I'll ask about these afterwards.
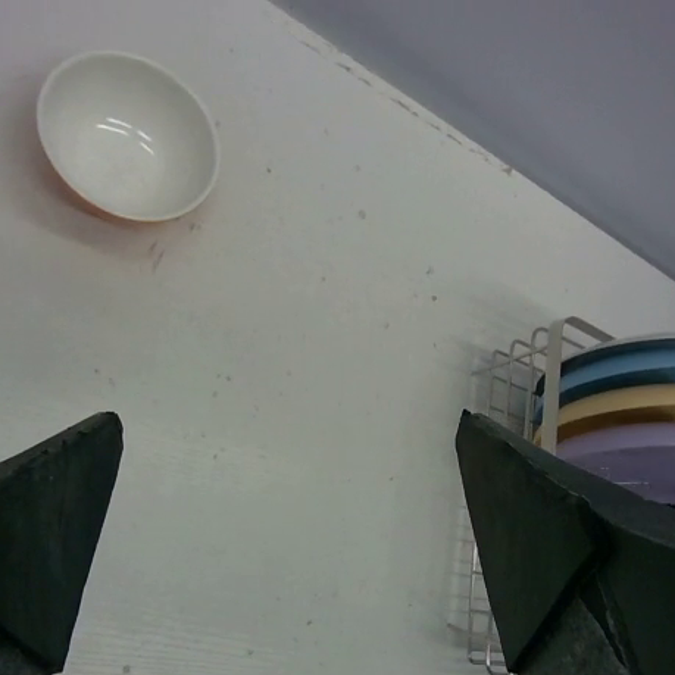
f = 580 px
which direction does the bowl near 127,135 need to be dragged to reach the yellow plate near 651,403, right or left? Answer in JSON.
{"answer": "right"}
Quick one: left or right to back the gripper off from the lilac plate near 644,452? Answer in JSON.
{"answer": "left"}
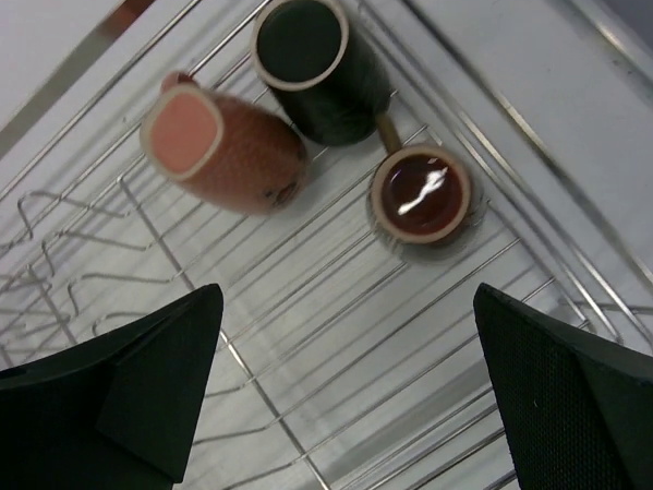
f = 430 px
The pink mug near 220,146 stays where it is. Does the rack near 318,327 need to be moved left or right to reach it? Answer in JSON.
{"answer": "left"}
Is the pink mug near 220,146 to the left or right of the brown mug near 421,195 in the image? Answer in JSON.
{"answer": "left"}
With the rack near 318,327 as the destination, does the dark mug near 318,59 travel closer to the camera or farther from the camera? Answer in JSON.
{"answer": "farther"}
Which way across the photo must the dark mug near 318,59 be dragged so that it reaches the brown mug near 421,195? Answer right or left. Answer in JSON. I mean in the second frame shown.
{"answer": "right"}
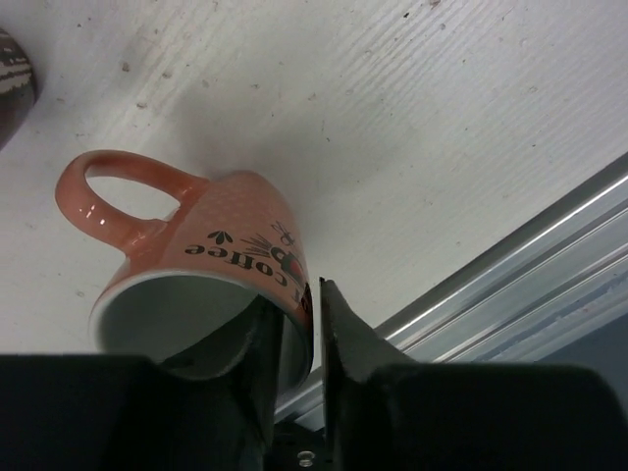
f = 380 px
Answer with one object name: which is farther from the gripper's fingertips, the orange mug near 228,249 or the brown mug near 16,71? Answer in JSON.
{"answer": "brown mug"}
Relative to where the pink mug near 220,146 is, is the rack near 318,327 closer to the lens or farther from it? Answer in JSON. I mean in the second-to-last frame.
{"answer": "farther"}
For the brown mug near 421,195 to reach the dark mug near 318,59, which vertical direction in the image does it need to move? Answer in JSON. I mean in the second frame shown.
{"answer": "up"}
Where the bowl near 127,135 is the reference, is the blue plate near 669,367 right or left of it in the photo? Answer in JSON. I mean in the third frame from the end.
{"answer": "right"}
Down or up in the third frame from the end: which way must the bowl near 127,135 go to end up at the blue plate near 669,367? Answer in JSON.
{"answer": "down"}
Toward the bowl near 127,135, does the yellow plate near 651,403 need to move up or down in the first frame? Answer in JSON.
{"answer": "up"}
